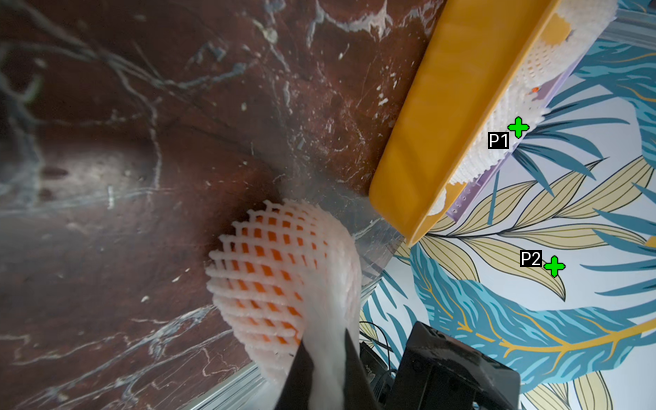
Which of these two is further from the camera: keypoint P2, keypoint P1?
keypoint P2
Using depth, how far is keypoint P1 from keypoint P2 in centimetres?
around 54.6 centimeters
